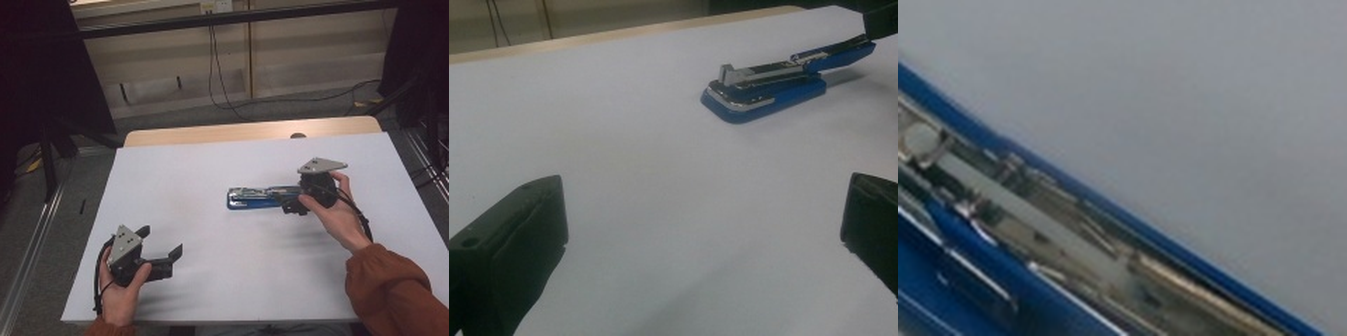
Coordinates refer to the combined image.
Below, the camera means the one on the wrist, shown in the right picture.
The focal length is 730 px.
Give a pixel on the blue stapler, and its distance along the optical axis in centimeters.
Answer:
(1052, 254), 14.3 centimeters

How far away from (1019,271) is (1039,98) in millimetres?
79

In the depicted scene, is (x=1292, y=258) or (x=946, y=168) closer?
(x=946, y=168)

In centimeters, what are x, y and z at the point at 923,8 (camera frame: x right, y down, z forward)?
(-6.5, -5.2, 22.8)

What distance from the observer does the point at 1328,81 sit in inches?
8.90

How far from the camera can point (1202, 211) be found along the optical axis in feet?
0.631

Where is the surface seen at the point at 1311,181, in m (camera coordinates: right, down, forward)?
(0.050, 0.003, 0.202)

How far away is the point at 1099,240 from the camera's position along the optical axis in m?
0.145

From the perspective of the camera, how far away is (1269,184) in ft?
0.655

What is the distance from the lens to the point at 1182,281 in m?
0.141

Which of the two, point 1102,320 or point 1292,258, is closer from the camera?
point 1102,320

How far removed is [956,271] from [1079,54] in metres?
0.091

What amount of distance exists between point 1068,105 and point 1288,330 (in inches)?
3.88

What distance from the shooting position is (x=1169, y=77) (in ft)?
0.722

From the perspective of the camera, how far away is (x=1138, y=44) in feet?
0.748

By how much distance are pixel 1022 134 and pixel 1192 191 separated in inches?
1.92

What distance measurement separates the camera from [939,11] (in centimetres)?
22.9
